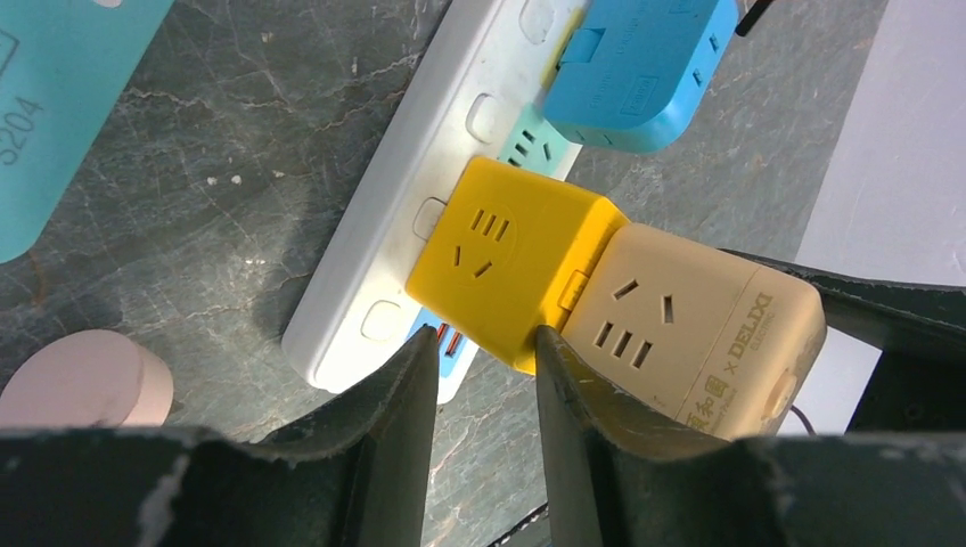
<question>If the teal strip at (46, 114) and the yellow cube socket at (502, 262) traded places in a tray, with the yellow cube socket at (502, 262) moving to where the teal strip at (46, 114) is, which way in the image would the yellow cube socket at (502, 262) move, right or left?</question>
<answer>left</answer>
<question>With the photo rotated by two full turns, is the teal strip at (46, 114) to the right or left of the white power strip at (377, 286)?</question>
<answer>left</answer>
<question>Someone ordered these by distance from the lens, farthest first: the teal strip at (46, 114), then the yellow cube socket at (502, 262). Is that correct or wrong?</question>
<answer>wrong</answer>
